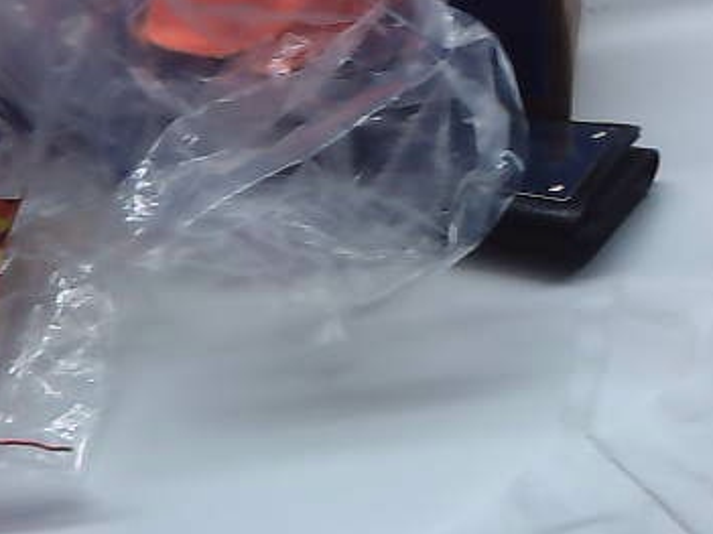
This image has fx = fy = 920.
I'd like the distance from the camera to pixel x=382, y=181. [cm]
I'd say 35 centimetres.
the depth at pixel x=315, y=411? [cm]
32 centimetres or so.
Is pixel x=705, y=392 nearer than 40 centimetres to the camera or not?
yes
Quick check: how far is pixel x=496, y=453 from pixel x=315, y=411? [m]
roughly 0.07 metres
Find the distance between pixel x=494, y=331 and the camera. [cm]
34 centimetres.
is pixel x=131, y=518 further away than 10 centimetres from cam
yes
